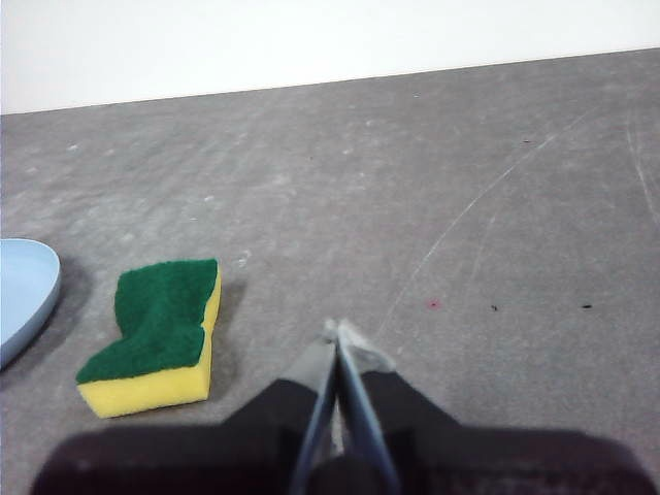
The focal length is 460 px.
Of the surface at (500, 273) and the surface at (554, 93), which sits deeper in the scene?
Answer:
The surface at (554, 93).
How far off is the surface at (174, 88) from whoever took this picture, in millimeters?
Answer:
800 mm.
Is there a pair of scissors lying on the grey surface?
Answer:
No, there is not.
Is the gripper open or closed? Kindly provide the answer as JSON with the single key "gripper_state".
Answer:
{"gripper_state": "closed"}
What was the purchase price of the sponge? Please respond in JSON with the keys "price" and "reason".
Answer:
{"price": null, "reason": "The purchase price cannot be determined from the photo."}
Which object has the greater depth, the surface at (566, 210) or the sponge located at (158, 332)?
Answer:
The surface at (566, 210).
